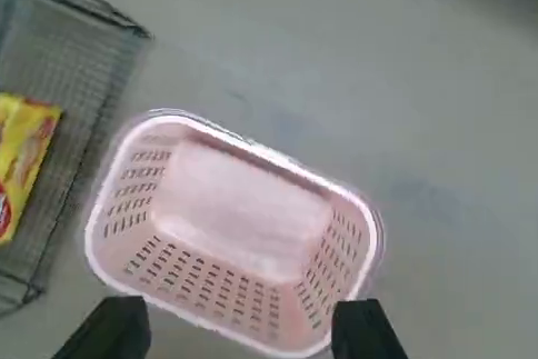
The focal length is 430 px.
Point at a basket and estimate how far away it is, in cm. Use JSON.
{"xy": [210, 226], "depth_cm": 60.7}
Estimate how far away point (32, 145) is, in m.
0.557
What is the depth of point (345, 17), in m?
0.591
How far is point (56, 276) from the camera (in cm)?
61.3
